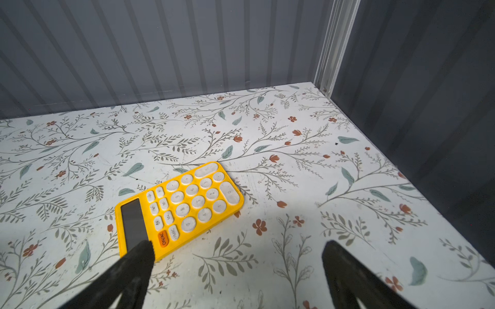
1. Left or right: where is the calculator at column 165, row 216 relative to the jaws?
left
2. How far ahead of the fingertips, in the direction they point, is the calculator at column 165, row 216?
86 mm in the pointing direction.
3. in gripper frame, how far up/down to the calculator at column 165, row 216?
Move the gripper 66 mm down.
